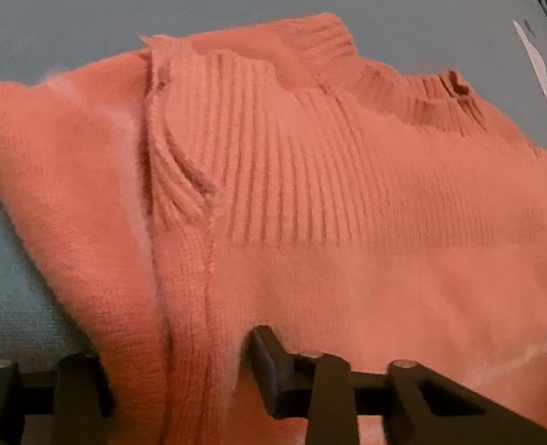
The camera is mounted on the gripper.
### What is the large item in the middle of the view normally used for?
Wearing as clothing

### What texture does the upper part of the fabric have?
It has a ribbed knit texture with raised lines running up and down.

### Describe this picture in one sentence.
An orange knitted garment lies on a blue-grey surface, with black gripper fingers visible at the bottom of the view.

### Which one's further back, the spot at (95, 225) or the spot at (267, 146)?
The spot at (267, 146)

